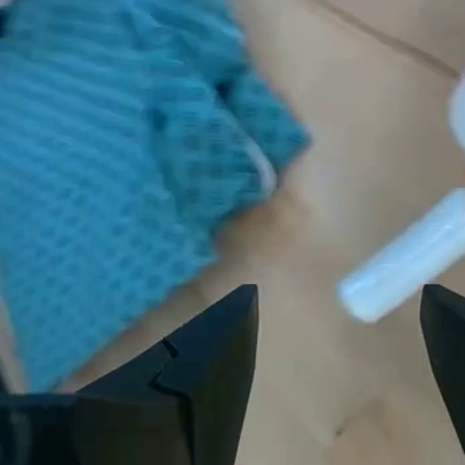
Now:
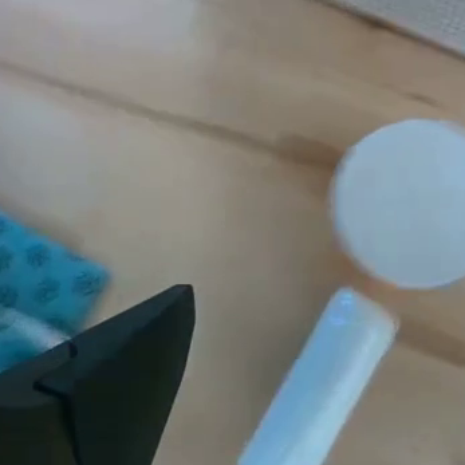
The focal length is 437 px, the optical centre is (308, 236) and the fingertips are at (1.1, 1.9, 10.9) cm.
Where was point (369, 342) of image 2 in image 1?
out of view
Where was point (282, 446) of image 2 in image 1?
[375, 279]
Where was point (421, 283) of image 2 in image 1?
out of view
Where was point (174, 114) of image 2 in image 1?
[394, 36]
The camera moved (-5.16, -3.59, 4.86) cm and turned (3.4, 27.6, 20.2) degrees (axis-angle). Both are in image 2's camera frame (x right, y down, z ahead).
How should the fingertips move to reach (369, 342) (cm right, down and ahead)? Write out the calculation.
Same point in image 1: out of view, so can't triangulate
Estimated depth ≈ 15.5 cm
Right of the camera = (x - centre x) × depth / focal length = (369 - 308) × 15.5 / 437 = 2.2 cm
Down from the camera = (y - centre y) × depth / focal length = (342 - 236) × 15.5 / 437 = 3.8 cm
Offset = (right, down, depth) - fingertips = (2.2, 3.8, 15.5) - (1.1, 1.9, 10.9) = (1.1, 1.9, 4.6) cm
Between the fingers? no
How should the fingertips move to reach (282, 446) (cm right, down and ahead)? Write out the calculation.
Same point in image 1: (375, 279)
Lens distortion: small
With the camera's turn undone = (375, 279) rotated by (-3.4, -27.6, -20.2) degrees = (179, 319)
Shift in y = 319 - 446 = -127 px
Pixels from centre = 319 - 236 = 83 px
Depth = (focal length × move down - pixels from centre × move ahead) / shift = (437 × (-3.59) - 83 × 4.86) / (-127) = (-1568.83 - 403.38) / (-127) = -1972.21 / (-127) = 15.5 cm
Right of the camera = (x - centre x) × depth / focal length = (282 - 308) × 15.5 / 437 = -0.9 cm
Down from the camera = (y - centre y) × depth / focal length = (446 - 236) × 15.5 / 437 = 7.4 cm
Offset = (right, down, depth) - fingertips = (-0.9, 7.4, 15.5) - (1.1, 1.9, 10.9) = (-2.0, 5.5, 4.6) cm
Between the fingers? no
